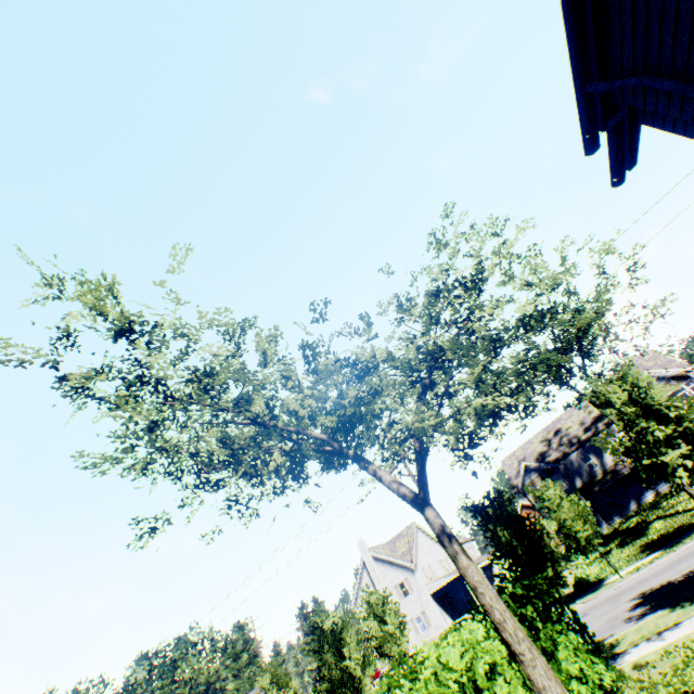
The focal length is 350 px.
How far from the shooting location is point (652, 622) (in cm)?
1203

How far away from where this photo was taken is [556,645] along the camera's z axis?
8.71m

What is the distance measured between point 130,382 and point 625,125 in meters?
11.8

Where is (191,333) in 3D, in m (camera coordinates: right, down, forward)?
(-3.68, -0.32, 8.20)

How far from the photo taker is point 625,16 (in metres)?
4.16

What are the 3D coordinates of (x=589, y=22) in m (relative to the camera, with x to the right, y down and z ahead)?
(3.05, -4.09, 4.37)

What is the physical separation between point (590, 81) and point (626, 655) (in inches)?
622

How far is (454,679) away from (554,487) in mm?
20975

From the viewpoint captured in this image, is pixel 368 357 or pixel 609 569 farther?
pixel 609 569

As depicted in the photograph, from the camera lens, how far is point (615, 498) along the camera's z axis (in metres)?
34.2

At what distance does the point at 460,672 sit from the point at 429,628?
135 ft

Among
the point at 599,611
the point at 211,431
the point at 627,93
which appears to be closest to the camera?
the point at 627,93

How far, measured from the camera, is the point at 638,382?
12.7m

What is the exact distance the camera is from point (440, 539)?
28.4 ft

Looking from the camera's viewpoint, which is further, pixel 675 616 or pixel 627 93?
pixel 675 616

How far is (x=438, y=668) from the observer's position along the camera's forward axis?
6.17 metres

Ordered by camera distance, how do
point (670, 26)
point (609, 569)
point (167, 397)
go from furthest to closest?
point (609, 569) → point (167, 397) → point (670, 26)

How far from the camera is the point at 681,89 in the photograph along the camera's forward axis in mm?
4203

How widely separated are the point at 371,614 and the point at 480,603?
26.0m

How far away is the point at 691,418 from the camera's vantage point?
12.0 meters

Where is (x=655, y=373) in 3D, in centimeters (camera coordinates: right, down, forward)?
(3031, 261, 3409)

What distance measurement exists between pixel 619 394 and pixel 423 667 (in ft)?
39.2

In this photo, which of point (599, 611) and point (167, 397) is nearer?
point (167, 397)
